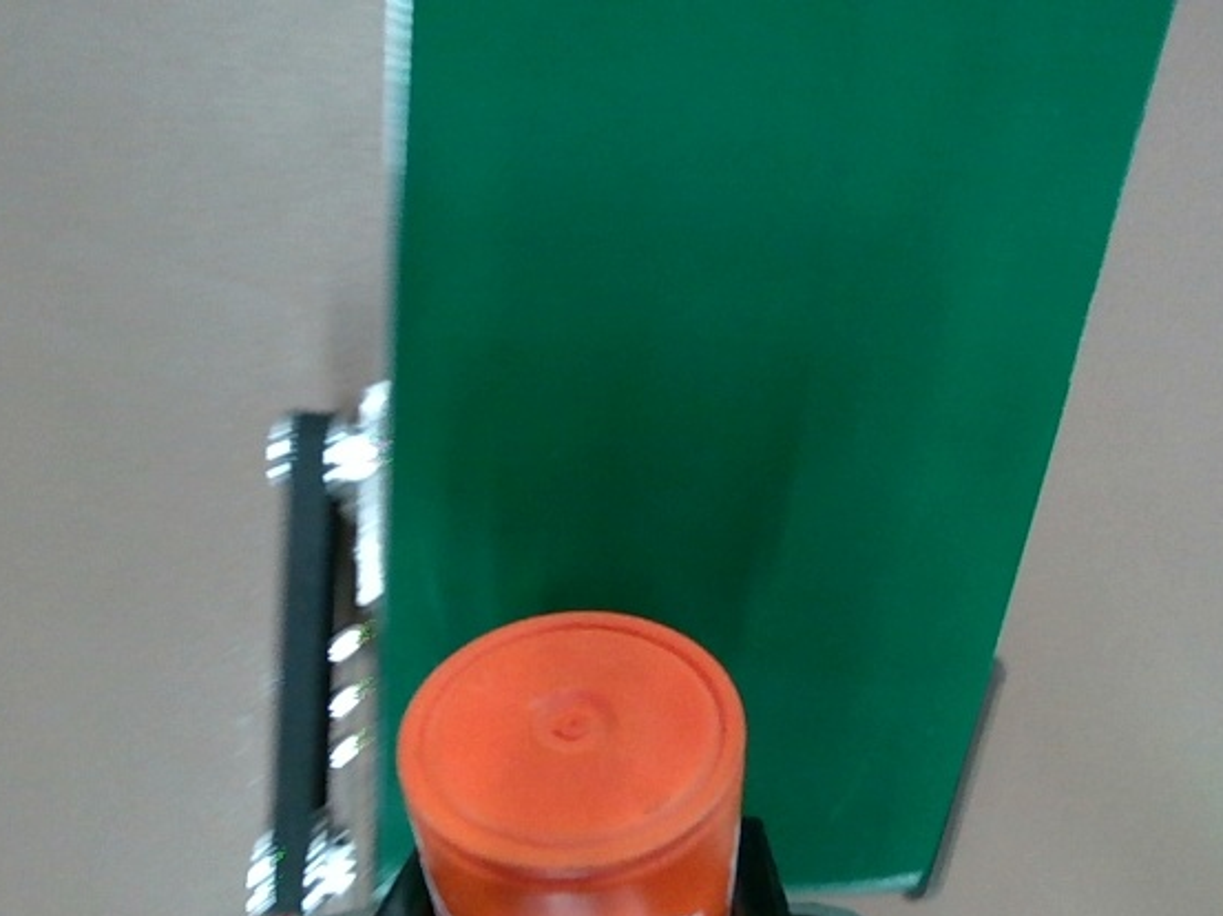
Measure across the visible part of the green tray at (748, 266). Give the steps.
Actual size ≈ 14.4 cm
Opposite edges: (394, 404), (1051, 446)
Size in pixels = √((1051 − 394)² + (446 − 404)²) = 658 px
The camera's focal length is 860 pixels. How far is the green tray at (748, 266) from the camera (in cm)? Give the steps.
Depth = focal length × actual size / size in pixels = 860 × 14.4 / 658 = 18.8 cm
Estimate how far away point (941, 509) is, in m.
0.20
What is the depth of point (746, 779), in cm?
21.6
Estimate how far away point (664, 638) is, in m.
0.12
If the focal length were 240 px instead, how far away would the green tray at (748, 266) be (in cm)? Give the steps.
Depth = focal length × actual size / size in pixels = 240 × 14.4 / 658 = 5.3 cm
